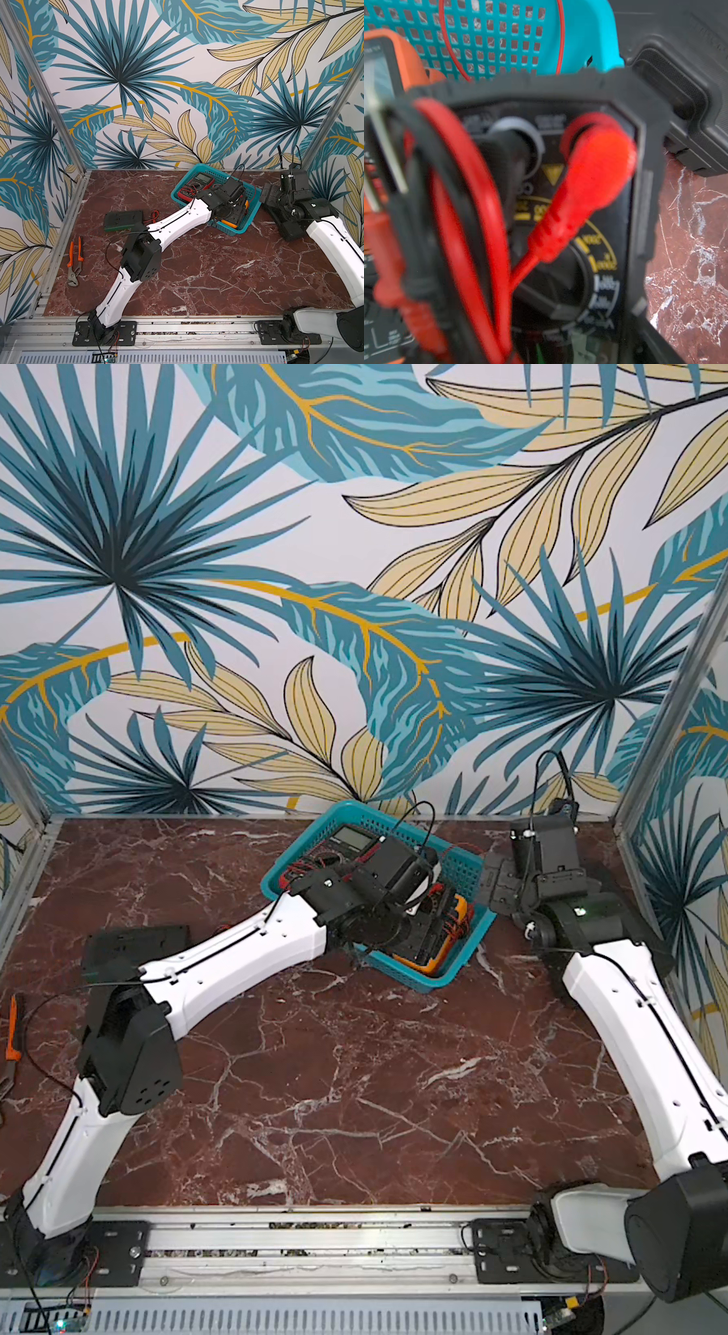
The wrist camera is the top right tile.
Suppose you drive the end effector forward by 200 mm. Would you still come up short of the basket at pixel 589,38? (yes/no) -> No.
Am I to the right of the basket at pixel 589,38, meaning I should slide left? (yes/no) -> No.
